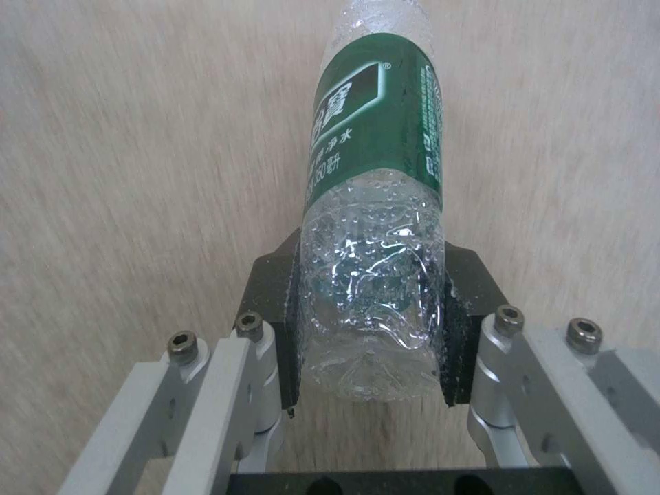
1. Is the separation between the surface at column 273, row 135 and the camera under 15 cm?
nope
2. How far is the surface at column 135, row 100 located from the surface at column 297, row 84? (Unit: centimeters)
approximately 10.0 cm
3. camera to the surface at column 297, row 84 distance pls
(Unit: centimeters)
approximately 22.7 cm
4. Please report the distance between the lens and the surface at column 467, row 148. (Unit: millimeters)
approximately 224 mm
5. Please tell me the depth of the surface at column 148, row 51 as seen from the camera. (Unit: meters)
approximately 0.224 m
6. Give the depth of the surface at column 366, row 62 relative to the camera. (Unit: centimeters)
approximately 13.1 cm
